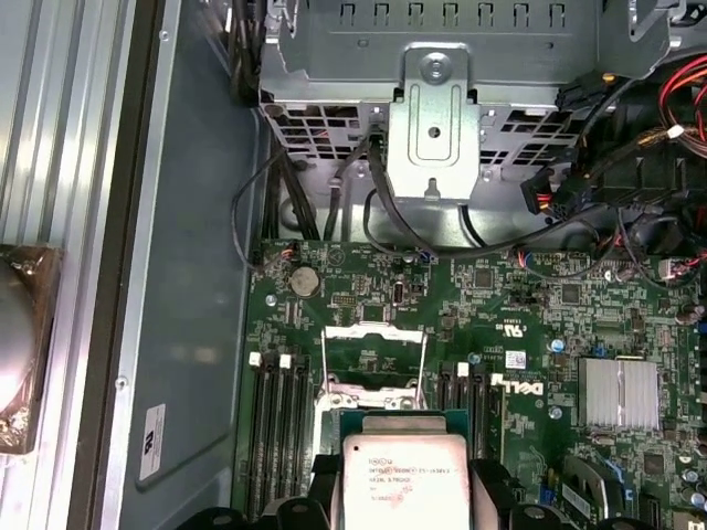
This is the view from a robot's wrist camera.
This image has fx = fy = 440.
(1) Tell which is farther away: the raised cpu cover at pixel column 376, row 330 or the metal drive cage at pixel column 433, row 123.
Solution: The raised cpu cover.
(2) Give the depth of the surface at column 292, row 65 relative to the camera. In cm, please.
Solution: About 20.7cm.
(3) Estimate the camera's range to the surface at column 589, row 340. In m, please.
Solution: About 0.289m.
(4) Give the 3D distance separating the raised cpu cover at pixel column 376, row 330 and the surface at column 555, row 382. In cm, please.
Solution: About 12.3cm.
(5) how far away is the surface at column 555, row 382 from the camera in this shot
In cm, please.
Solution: About 28.7cm.
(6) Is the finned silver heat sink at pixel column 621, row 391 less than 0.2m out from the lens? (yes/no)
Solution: No.
